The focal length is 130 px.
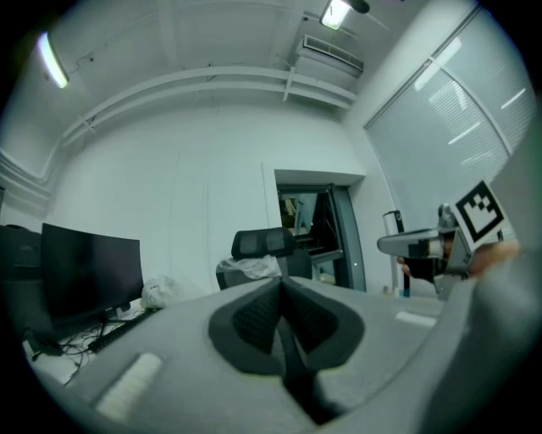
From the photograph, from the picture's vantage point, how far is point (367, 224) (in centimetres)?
156.8

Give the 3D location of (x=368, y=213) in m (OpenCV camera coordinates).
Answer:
(1.288, -0.034, 1.530)

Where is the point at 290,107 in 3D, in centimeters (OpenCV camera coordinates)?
(23.9, -162.6, 157.5)

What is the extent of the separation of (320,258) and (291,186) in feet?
3.095

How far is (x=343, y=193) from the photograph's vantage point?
184.2 centimetres

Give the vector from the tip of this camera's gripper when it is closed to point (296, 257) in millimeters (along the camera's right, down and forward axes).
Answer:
(131, 210, 671)

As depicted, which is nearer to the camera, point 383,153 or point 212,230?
point 212,230

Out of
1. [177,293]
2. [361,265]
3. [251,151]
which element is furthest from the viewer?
[361,265]

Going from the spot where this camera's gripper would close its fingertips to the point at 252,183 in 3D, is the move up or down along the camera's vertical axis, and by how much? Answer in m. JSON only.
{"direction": "up", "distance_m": 0.342}

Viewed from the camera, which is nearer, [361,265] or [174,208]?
[174,208]

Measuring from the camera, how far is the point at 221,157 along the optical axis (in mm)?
1131

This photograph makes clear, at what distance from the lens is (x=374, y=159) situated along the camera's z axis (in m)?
1.320

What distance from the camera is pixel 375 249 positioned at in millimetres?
1439

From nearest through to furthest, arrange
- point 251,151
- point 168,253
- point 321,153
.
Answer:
point 168,253, point 251,151, point 321,153

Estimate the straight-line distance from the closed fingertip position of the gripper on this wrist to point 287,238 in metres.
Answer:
0.688

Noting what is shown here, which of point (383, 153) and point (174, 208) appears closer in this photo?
point (174, 208)

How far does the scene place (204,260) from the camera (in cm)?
89.2

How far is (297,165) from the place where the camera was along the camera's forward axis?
1.277 metres

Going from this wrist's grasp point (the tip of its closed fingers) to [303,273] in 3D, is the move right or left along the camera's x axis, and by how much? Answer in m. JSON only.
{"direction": "right", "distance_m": 0.170}

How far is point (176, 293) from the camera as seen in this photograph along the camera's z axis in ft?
2.344

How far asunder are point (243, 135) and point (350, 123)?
1.619 meters

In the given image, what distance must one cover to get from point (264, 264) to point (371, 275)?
1740mm

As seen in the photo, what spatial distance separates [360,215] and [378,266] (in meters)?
0.761

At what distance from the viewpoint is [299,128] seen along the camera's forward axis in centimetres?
146.1

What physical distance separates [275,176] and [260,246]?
845 millimetres

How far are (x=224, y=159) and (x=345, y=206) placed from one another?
1741 mm

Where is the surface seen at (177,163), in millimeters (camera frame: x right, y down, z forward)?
(-958, -517, 1030)
